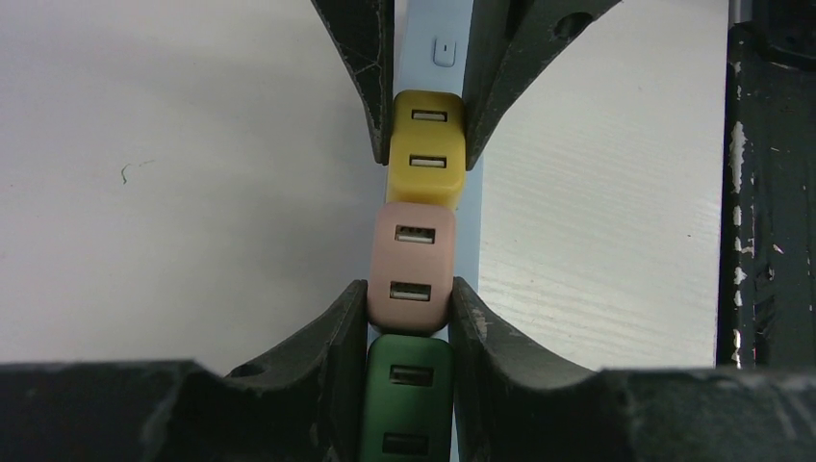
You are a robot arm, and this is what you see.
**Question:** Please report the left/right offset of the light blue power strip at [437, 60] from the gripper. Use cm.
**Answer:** 1.4 centimetres to the right

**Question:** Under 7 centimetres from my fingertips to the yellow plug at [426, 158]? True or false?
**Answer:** True

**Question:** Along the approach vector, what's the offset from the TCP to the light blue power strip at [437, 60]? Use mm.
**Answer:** Roughly 110 millimetres

